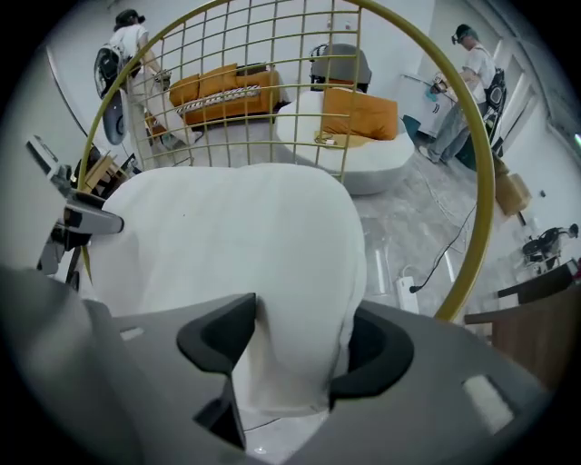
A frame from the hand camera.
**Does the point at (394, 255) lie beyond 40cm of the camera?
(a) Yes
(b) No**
(a) Yes

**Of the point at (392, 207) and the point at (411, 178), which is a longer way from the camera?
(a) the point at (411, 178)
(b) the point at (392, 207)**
(a) the point at (411, 178)

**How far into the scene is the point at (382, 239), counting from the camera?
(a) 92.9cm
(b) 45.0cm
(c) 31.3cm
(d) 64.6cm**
(d) 64.6cm

